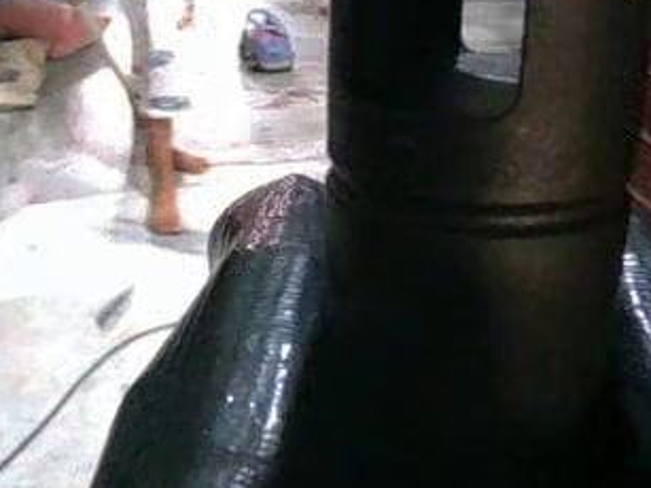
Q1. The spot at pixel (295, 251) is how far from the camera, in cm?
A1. Roughly 7.1 centimetres

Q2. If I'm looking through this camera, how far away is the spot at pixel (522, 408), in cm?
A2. Roughly 6.2 centimetres

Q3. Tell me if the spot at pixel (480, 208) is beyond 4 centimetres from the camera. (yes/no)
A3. Yes

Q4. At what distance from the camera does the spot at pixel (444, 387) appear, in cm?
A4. Roughly 6.2 centimetres

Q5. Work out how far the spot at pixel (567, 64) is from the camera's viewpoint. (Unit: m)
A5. Roughly 0.056 metres

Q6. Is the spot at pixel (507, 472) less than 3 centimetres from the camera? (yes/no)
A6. No

